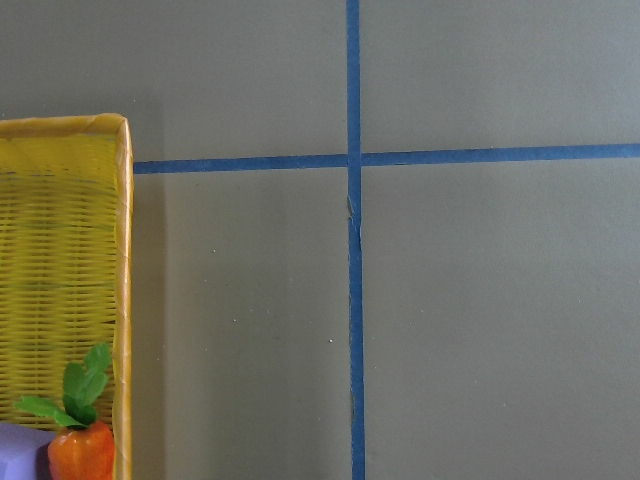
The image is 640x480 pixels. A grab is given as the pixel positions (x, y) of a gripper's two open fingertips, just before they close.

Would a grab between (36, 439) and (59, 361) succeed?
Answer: Yes

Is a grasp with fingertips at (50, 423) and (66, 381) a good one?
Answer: Yes

